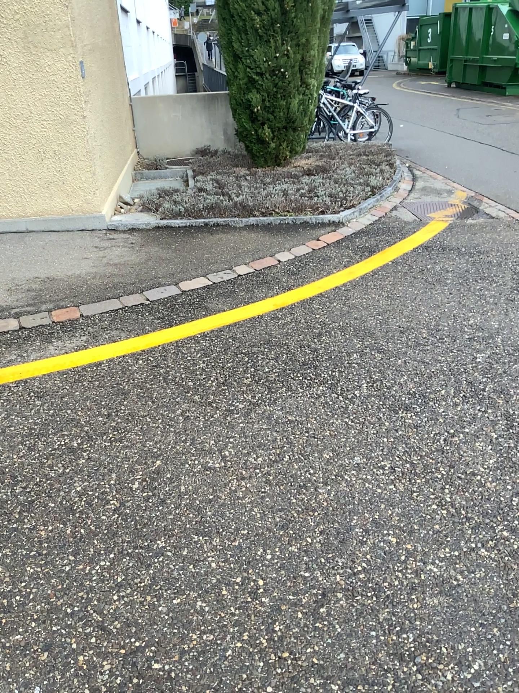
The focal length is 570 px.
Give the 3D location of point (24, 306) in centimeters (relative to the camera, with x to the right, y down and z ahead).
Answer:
(-146, -21, 357)

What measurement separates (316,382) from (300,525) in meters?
0.94

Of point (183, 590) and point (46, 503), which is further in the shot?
point (46, 503)

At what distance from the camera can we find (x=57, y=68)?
441 centimetres

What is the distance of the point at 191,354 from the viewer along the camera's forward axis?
303 cm

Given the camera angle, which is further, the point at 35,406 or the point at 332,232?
the point at 332,232

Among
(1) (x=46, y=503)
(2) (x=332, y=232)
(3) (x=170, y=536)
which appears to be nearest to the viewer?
(3) (x=170, y=536)

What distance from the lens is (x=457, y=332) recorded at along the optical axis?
326cm

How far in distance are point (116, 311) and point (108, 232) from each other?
1.57 m

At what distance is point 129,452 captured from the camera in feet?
7.53

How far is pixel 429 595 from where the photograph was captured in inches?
66.7

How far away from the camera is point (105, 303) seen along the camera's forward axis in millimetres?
3625

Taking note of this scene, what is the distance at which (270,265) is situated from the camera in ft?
13.7

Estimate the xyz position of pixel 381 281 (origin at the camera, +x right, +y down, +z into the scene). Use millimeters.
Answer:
(848, -396, 3959)

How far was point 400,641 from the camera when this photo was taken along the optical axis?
158cm

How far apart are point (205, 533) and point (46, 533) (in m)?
0.53

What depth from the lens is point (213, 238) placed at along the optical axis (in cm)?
473

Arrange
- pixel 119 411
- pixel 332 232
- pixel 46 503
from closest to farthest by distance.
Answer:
pixel 46 503 → pixel 119 411 → pixel 332 232

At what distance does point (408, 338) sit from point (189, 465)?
1552 mm

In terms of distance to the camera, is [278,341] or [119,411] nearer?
[119,411]

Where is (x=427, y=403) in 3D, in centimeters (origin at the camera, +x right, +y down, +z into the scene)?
(77, 29, 260)

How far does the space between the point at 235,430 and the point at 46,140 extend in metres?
3.34

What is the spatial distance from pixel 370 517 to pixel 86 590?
3.11 feet
